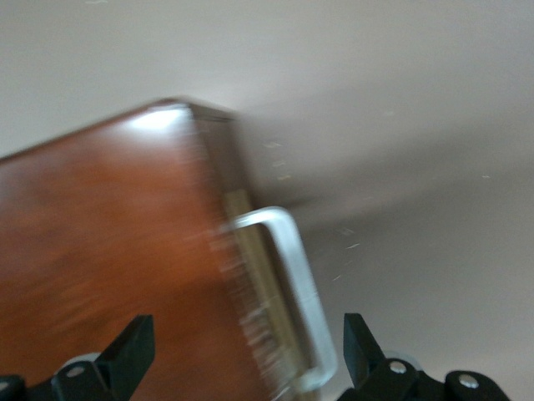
> How big is the sideways gap from the hand to the handle located at (277, 219), and which way, in millimetres?
Right 16 mm.
> Tell me how much farther the gripper must advance to line up with the handle located at (277, 219). Give it in millimetres.
93 mm.
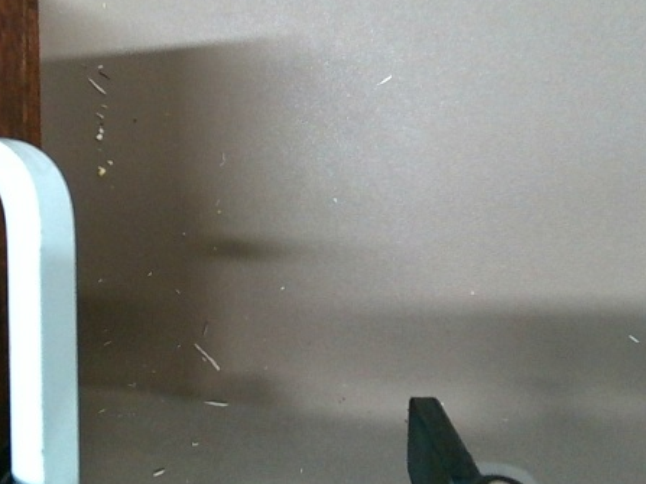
> How big is the sideways gap from the hand to the white bar handle located at (28, 182), and which way, in millimetres?
Left 39 mm.
